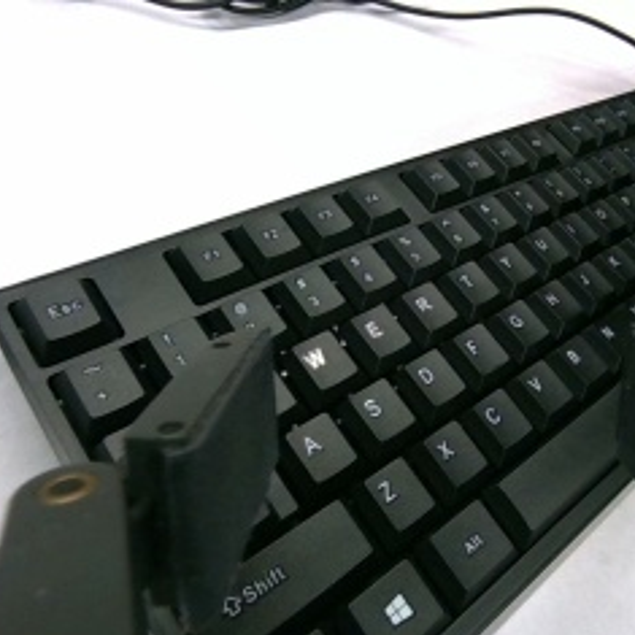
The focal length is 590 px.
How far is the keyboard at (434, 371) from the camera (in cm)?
17.7
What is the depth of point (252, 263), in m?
0.163
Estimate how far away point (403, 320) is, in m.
0.170
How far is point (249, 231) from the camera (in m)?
0.163
